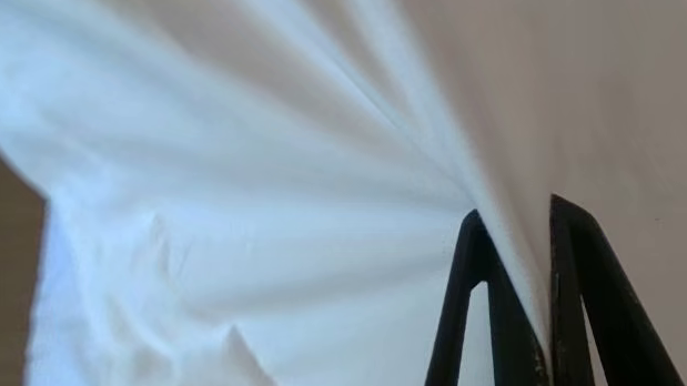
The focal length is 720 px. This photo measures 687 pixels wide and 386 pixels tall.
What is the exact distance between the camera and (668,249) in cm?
46.6

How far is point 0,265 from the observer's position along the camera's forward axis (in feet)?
5.064

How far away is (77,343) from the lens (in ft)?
2.133

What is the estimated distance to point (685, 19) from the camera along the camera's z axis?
54.0cm

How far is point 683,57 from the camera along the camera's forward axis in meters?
0.528
